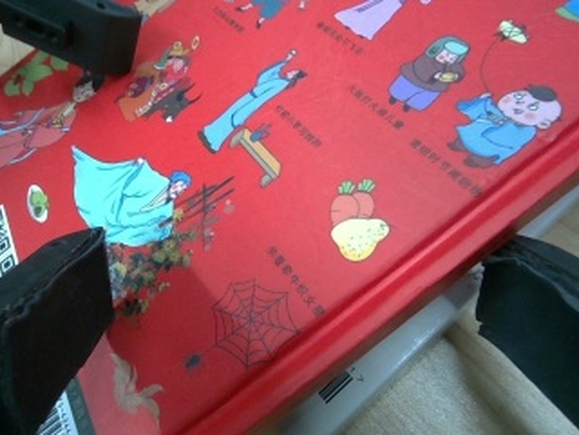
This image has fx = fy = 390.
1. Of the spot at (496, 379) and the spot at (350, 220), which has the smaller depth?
the spot at (350, 220)
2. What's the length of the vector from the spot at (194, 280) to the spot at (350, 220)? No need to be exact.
36 mm
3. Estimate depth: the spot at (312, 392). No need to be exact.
76 mm
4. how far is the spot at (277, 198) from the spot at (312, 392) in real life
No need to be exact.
40 mm
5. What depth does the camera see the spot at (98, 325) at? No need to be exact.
77 mm
